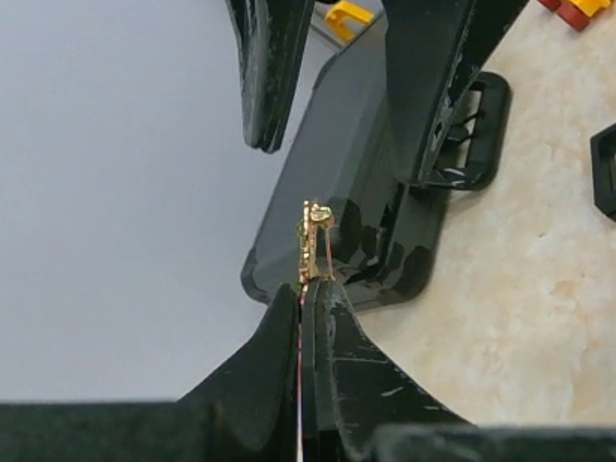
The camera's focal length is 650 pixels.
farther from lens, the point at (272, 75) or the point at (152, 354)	the point at (152, 354)
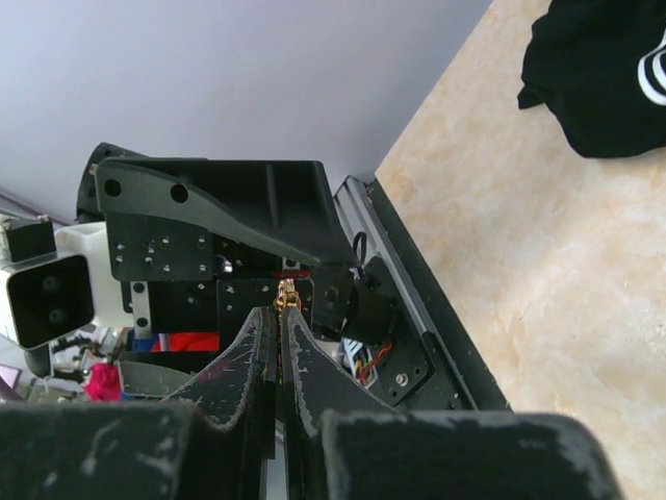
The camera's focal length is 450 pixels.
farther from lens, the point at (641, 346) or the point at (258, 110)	the point at (258, 110)
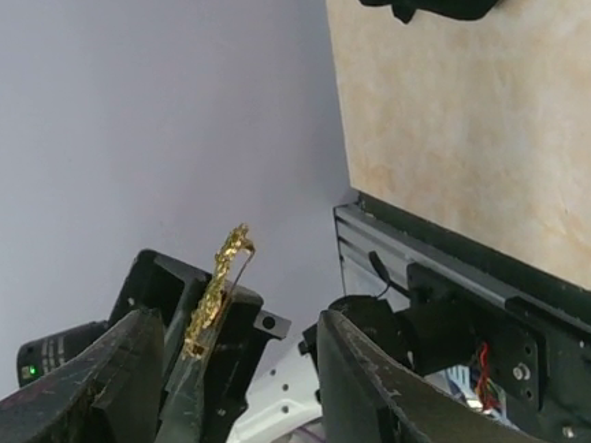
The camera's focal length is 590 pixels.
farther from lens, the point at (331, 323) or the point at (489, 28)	the point at (489, 28)
